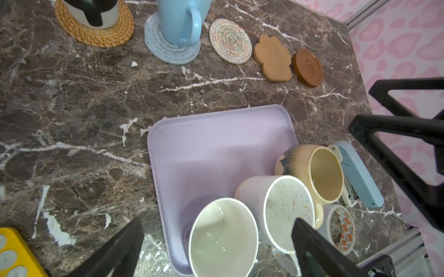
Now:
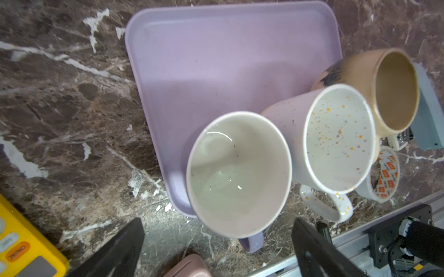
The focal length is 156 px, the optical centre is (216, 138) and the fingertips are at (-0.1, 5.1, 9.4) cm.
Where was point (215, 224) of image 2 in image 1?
out of view
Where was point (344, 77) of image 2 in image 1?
[293, 162]
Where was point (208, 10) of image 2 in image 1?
[203, 115]
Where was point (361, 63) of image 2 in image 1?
[301, 155]
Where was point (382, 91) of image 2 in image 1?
[317, 173]
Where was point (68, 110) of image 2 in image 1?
[99, 188]
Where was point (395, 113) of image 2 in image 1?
[328, 188]
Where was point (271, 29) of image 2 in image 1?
[245, 124]
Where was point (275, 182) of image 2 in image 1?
[248, 246]
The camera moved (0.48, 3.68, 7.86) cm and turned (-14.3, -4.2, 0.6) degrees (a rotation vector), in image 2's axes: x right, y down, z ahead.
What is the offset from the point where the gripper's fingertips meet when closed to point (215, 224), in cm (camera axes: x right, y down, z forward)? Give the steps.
Match in image 1: out of view, so can't triangulate
Estimated depth ≈ 11.0 cm
Right of the camera ≈ -0.1 cm
Down from the camera ≈ 5.7 cm
Offset = (right, down, depth) - fingertips = (-0.1, 5.7, 11.0) - (-0.1, 5.1, 9.4) = (0.0, 0.6, 1.6) cm
Between the fingers? maybe
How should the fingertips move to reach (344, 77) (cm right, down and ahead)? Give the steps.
Match in image 1: (293, 162)
Lens distortion: small, but non-square pixels can throw off triangulation
Estimated depth ≈ 17.4 cm
Right of the camera ≈ 14.4 cm
Down from the camera ≈ -6.4 cm
Offset = (right, down, depth) - fingertips = (14.4, -6.4, 17.4) - (-0.1, 5.1, 9.4) = (14.5, -11.5, 8.0) cm
Between the fingers? no
